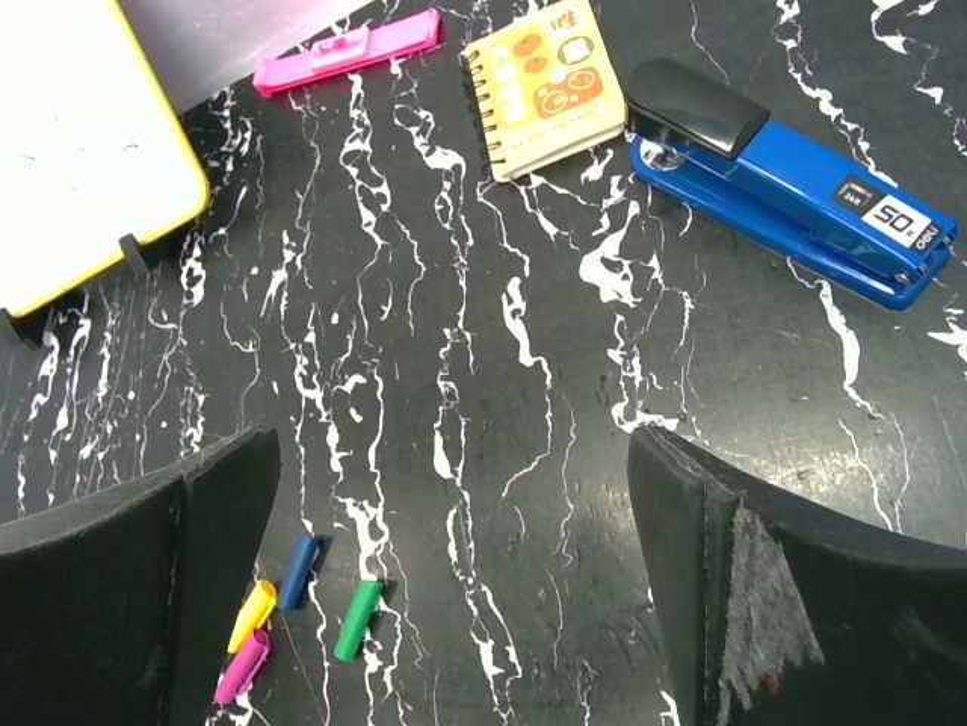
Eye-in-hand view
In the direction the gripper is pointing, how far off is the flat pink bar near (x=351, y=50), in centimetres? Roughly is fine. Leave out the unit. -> 37
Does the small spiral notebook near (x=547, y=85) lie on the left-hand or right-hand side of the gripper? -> right
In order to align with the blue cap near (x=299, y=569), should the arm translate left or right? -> left
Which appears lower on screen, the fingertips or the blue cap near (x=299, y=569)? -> The blue cap near (x=299, y=569).
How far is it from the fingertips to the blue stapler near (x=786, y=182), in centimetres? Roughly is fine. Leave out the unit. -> 18
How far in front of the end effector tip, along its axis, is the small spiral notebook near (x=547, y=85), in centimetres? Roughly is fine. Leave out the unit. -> 26
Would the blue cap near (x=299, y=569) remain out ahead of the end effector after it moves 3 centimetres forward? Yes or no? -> Yes.
